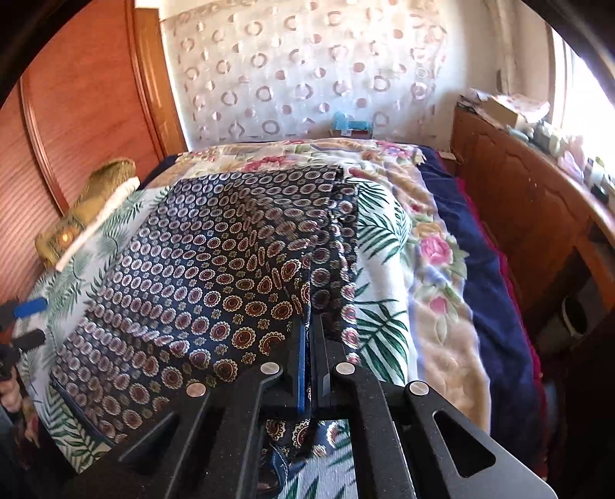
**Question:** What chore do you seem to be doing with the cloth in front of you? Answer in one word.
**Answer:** Folding

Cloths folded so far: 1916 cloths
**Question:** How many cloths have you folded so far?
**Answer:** You have folded 1916 cloths so far.

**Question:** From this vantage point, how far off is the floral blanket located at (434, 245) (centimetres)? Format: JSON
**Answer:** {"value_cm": 57.8}

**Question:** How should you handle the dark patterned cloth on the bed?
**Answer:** Grip it gently by an edge or corner and move it slowly so it doesn't bunch up or snag.

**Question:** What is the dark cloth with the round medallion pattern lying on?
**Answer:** It is lying on the bed, on top of the sheet with green leaves.

